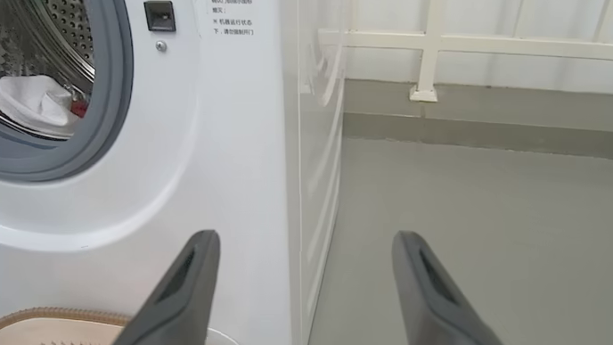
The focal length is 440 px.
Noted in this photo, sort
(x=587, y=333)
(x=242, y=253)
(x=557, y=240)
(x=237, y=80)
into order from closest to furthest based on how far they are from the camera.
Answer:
(x=237, y=80) < (x=242, y=253) < (x=587, y=333) < (x=557, y=240)

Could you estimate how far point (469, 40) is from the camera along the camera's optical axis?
1059mm

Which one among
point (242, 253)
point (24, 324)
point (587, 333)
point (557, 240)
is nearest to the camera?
point (242, 253)

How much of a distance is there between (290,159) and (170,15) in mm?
140

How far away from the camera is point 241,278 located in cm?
42.4

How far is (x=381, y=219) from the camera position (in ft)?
2.764

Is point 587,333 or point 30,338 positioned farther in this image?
point 587,333

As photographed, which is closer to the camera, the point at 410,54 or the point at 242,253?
the point at 242,253

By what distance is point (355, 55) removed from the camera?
1.197 metres

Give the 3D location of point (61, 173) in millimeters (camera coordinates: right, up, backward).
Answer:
(-242, -1, -419)

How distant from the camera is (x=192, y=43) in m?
0.323

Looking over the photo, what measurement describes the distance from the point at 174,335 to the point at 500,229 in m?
0.851

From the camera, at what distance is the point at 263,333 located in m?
0.466

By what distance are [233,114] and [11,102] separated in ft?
1.055

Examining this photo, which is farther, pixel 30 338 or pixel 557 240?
pixel 557 240

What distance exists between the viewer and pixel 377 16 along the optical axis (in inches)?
44.05

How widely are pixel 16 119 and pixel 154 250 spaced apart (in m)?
0.236

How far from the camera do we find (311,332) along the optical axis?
2.045ft

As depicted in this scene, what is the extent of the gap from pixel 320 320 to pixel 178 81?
43.3cm

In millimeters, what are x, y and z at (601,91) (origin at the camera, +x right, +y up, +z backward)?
(814, 224, -1227)

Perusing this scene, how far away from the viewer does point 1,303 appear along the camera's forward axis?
1.755 ft

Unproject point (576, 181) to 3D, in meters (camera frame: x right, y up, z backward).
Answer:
(0.579, -0.020, -0.960)

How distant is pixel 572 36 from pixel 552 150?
287 millimetres
